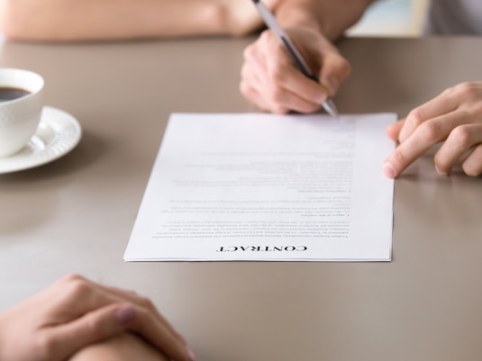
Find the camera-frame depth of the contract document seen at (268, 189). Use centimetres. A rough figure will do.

100

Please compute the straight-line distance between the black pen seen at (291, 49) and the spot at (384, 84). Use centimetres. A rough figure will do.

11

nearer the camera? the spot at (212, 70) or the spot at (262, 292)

spot at (262, 292)

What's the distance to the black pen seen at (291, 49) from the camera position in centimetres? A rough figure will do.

112

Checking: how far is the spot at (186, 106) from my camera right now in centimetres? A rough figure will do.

115

